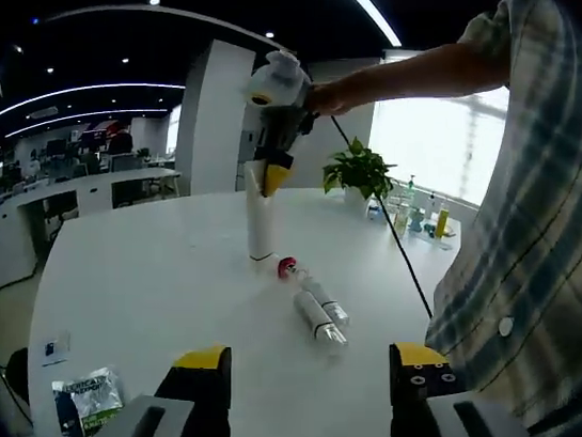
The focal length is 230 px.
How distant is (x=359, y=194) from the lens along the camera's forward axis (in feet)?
3.683

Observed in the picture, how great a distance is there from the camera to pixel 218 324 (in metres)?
0.293

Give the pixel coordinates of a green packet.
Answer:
[92,393]

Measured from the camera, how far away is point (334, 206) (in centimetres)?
119.0

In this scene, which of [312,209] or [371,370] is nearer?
[371,370]

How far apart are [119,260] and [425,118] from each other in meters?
2.771

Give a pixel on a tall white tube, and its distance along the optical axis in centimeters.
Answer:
[260, 222], 32.6 centimeters

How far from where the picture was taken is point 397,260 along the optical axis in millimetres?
593

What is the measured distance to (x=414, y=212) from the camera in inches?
36.89

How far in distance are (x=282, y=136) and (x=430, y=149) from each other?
7.913 ft

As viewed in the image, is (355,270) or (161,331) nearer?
(161,331)

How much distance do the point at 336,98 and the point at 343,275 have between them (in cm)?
35.9

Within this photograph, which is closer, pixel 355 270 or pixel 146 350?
pixel 146 350

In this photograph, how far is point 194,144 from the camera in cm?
246.8

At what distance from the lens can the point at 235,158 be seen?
2948 mm

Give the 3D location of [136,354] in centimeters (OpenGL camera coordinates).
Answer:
(-20.9, -16.6, -20.3)

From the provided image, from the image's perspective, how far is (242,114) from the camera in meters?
2.797

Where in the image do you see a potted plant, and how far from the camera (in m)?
[357, 172], 1.097 m

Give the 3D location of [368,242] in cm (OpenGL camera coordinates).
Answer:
(25.8, -7.5, -71.5)

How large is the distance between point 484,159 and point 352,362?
2.518 m
